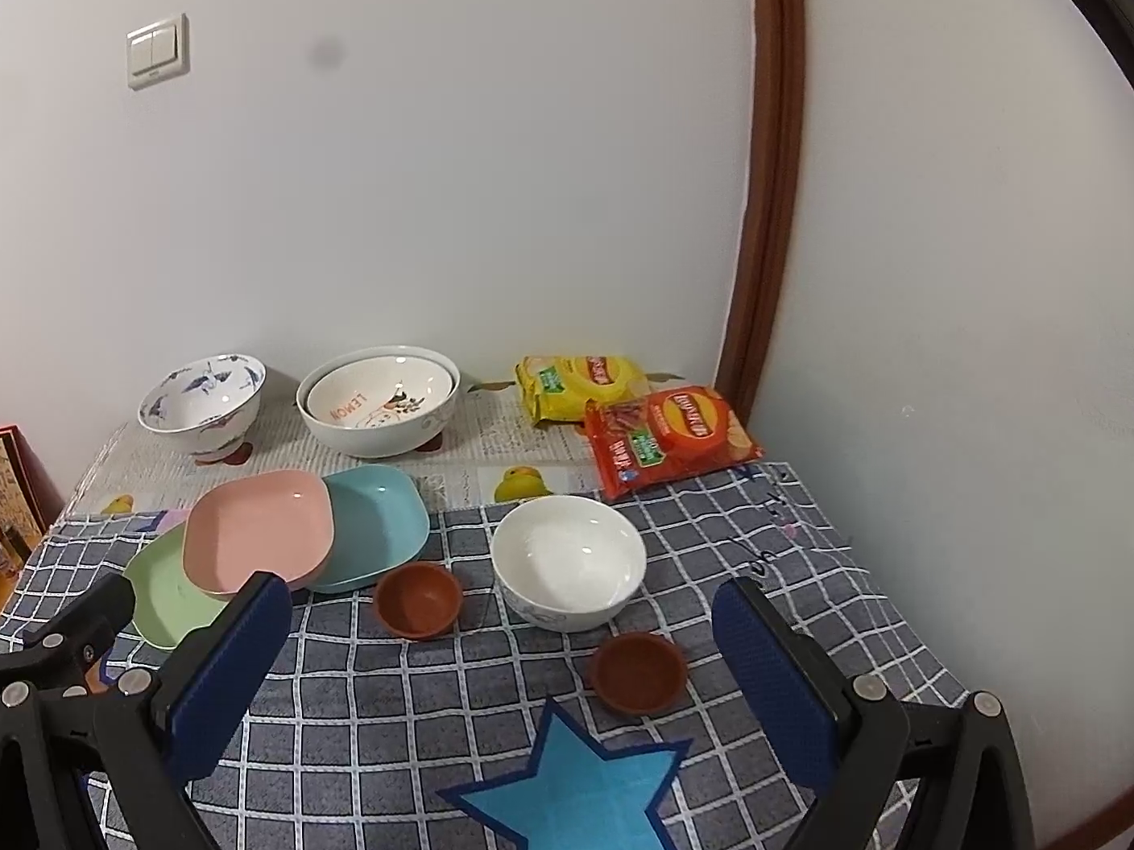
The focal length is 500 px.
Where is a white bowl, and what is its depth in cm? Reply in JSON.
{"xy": [567, 561], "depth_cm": 42.2}
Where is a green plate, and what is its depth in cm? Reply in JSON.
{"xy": [171, 597], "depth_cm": 38.5}
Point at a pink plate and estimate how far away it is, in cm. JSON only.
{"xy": [259, 530], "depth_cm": 41.9}
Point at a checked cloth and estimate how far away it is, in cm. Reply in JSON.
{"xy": [364, 742], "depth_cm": 29.8}
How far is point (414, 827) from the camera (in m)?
0.247
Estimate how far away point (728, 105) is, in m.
0.523
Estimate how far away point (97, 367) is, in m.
0.577
